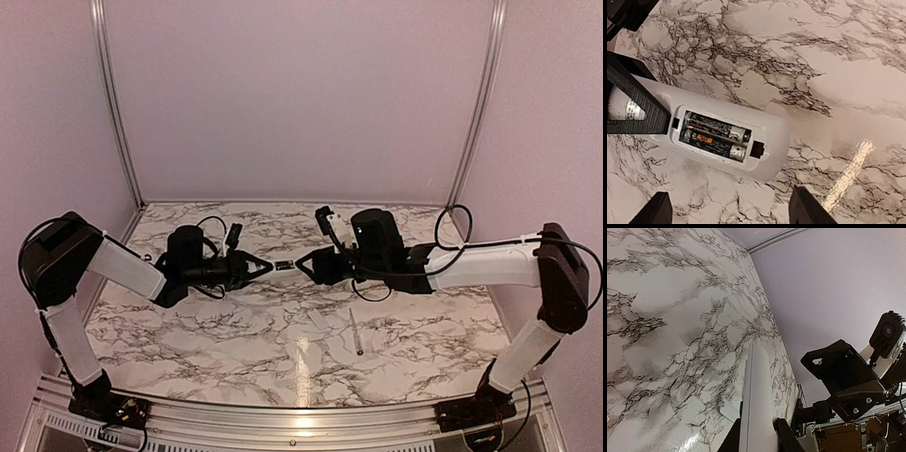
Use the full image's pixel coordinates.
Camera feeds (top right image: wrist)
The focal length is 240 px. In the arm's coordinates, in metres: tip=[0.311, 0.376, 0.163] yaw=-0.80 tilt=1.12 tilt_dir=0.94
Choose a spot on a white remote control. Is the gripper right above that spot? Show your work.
White remote control: pixel (772, 138)
Spot straight below the gripper: (778, 216)
Error right in the image ≈ 0.016 m, ignoring height (the point only appears left of the landing spot because of the viewpoint)
Error up in the image ≈ 0.041 m
Image right, in the arm's axes = (cos(yaw), sin(yaw)) = (cos(-0.80), sin(-0.80)) = (0.697, -0.717)
Image up, in the arm's axes = (-sin(yaw), cos(yaw)) = (0.717, 0.697)
Move = error right × image right + error up × image up = 0.016 × (0.697, -0.717) + 0.041 × (0.717, 0.697) = (0.041, 0.017) m
New position = tip + move = (0.311, 0.376) + (0.041, 0.017) = (0.352, 0.393) m
Length of the move = √(0.041² + 0.017²) = 0.044 m
Lined up (within 0.02 m)? 0.044 ≥ 0.02, so no
